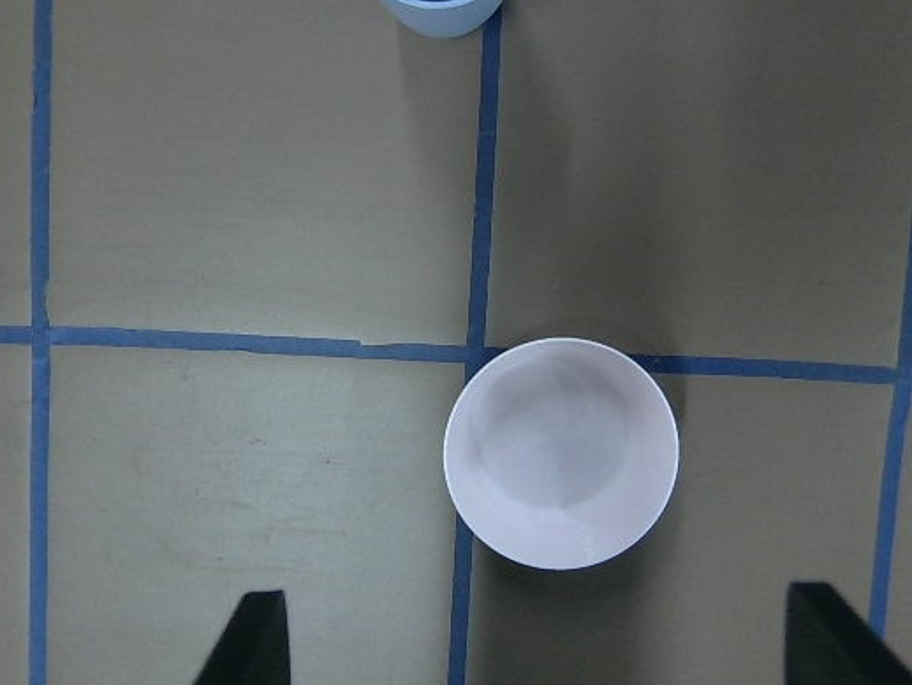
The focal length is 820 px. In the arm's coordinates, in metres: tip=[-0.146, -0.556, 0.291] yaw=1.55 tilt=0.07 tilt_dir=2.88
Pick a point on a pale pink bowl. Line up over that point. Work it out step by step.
Pale pink bowl: at (562, 455)
Spot straight below the gripper: (486, 394)
Gap right in the image ≈ 0.041 m
Gap up in the image ≈ -0.037 m
Image right, in the arm's axes = (cos(yaw), sin(yaw)) = (cos(1.55), sin(1.55)) = (0.021, 1.000)
Image up, in the arm's axes = (-sin(yaw), cos(yaw)) = (-1.000, 0.021)
Move = gap right * image right + gap up * image up = 0.041 * (0.021, 1.000) + (-0.037) * (-1.000, 0.021) = (0.038, 0.040) m
Target = tip + move = (-0.146, -0.556) + (0.038, 0.040) = (-0.108, -0.516) m
Distance to move = sqrt(0.038^2 + 0.040^2) = 0.055 m
Lined up to begin with (within 0.02 m)? 0.055 >= 0.02, so no
